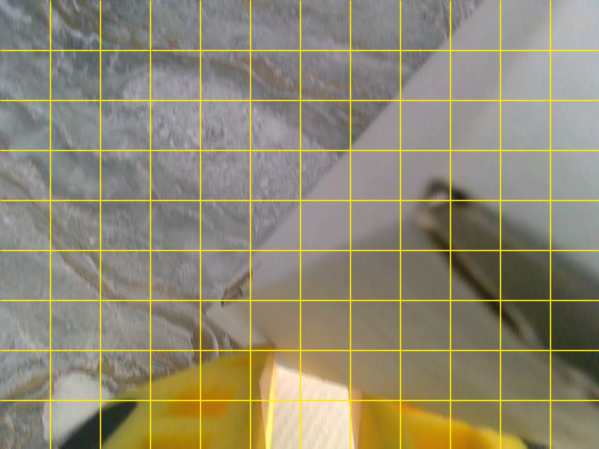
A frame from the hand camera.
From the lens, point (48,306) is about twelve centimetres away.
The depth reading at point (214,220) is fifteen centimetres.
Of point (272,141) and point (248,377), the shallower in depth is point (248,377).
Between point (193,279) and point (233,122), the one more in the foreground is point (193,279).
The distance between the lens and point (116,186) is fourteen centimetres.
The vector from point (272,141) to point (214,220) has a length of five centimetres.
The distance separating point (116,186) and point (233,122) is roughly six centimetres.
